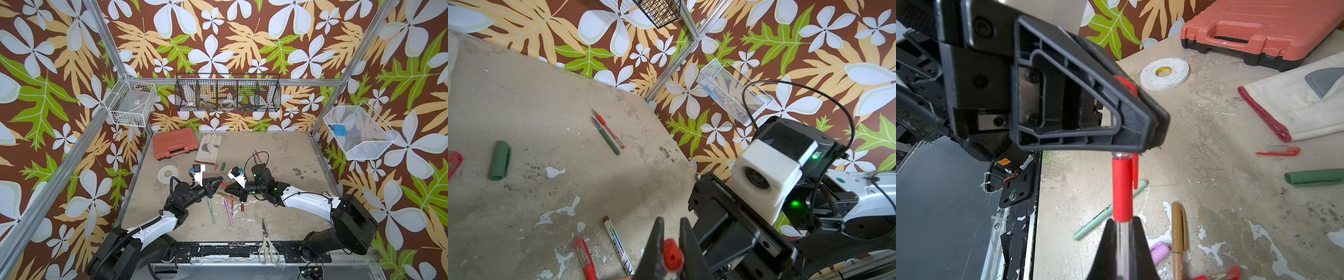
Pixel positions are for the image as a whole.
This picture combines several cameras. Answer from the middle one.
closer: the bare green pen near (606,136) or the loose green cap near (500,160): The loose green cap
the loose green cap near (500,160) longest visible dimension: 0.056 m
